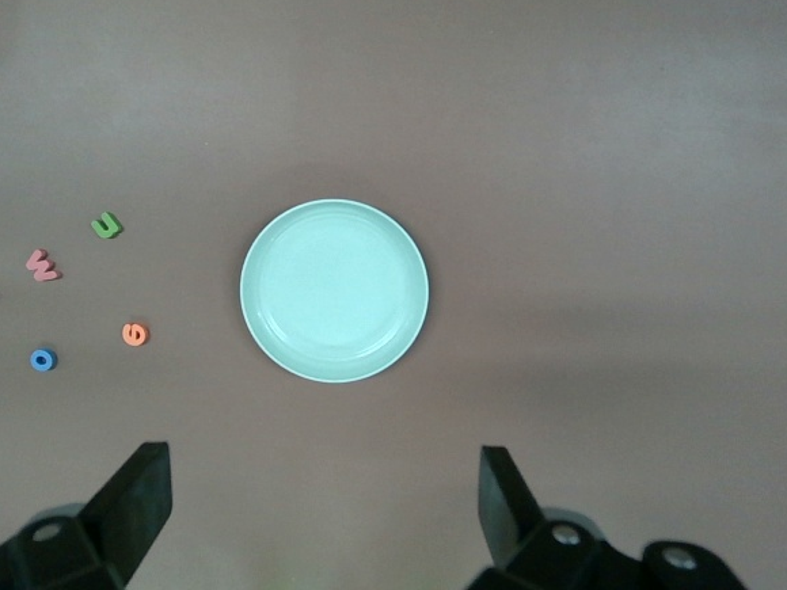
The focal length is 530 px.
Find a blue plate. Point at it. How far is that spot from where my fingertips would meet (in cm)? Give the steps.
Where the fingertips would meet: at (329, 457), depth ~ 16.4 cm
Blue plate: at (335, 274), depth ~ 57.2 cm
Ahead = object depth - fingertip depth = 57.2 - 16.4 = 40.8 cm
Right of the fingertips ~ -2.0 cm
Down from the fingertips ~ -5.1 cm
Straight-line distance = sqrt(ahead**2 + right**2 + down**2) = sqrt(40.8**2 + (-2.0)**2 + (-5.1)**2) = 41.2 cm
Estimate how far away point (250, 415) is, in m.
0.605
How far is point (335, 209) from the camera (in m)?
0.551
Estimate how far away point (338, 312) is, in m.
0.579
